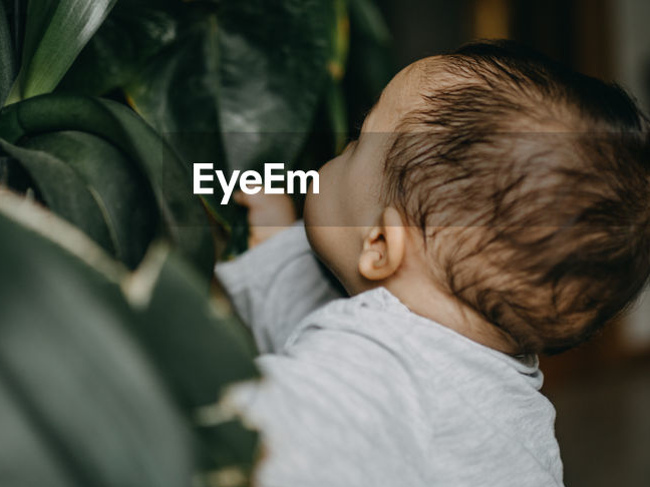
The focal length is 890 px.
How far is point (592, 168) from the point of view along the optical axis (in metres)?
0.51

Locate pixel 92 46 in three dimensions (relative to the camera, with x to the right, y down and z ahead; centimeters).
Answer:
(-17, -14, 64)

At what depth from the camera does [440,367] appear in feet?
1.65

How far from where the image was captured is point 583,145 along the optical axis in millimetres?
512

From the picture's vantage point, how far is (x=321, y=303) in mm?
672

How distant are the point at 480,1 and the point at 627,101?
264 centimetres

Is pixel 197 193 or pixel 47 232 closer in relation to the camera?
pixel 47 232

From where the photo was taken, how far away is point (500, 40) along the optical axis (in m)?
0.59

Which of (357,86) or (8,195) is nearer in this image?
(8,195)

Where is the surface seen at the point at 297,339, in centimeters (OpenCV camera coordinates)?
(-2, 6, 54)

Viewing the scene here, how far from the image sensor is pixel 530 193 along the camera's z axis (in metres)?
0.50

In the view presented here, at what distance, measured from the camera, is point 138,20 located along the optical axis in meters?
0.66

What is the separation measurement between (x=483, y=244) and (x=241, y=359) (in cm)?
22

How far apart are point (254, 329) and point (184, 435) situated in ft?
1.32

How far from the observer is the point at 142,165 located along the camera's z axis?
0.47m

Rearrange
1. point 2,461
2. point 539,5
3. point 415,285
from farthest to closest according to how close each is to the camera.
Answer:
point 539,5, point 415,285, point 2,461

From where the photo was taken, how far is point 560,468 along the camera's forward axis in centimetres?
56

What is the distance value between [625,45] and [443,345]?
325cm

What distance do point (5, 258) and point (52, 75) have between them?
0.84 feet

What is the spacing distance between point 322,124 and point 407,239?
28 cm

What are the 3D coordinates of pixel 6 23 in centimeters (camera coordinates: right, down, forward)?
(-20, -14, 57)

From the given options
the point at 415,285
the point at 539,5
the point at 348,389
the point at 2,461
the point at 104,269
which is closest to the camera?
the point at 2,461

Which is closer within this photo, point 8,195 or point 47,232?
point 47,232
